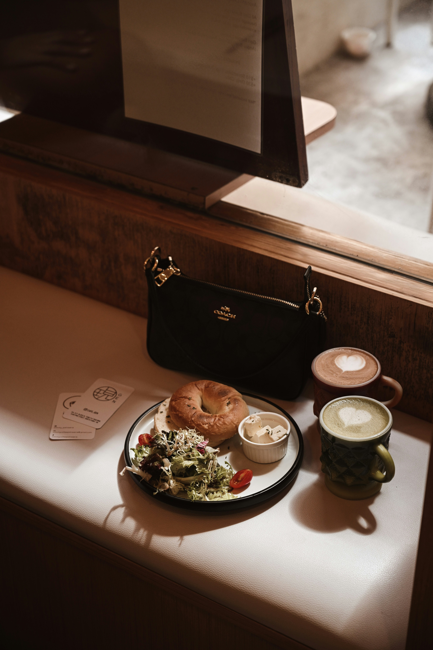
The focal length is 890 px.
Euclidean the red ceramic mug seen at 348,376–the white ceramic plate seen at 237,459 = 178 mm.
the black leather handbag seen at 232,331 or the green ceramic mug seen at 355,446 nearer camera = The green ceramic mug.
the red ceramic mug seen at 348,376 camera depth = 1140 mm.
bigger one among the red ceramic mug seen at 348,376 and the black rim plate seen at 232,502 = The black rim plate.
